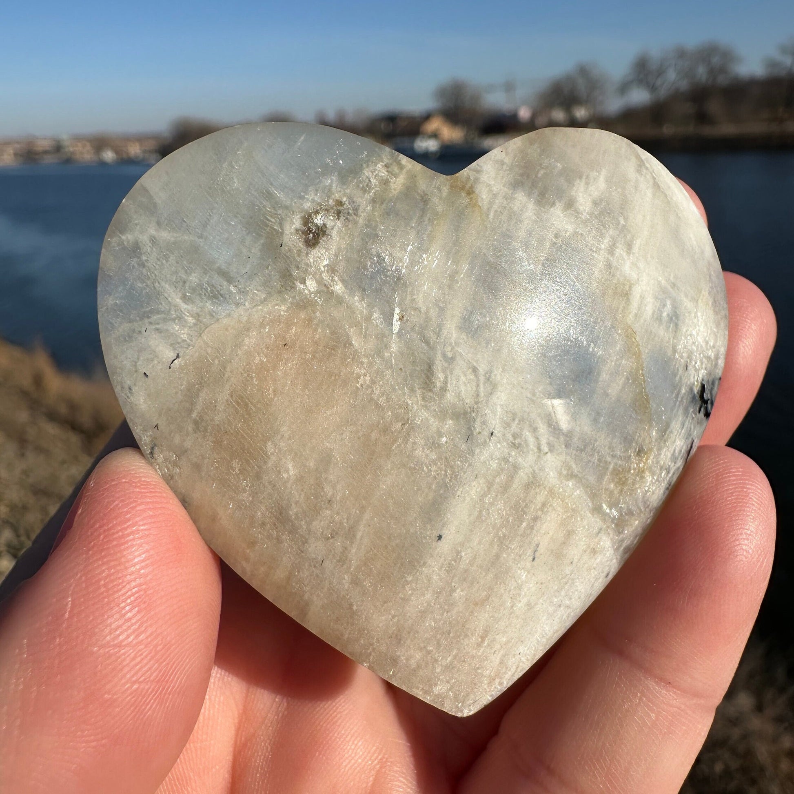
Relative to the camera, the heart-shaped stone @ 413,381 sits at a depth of 8.9 cm.
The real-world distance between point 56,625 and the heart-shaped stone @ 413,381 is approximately 4.1 cm.
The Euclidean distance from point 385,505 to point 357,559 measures 0.6 cm.
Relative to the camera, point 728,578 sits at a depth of 9.0 cm.
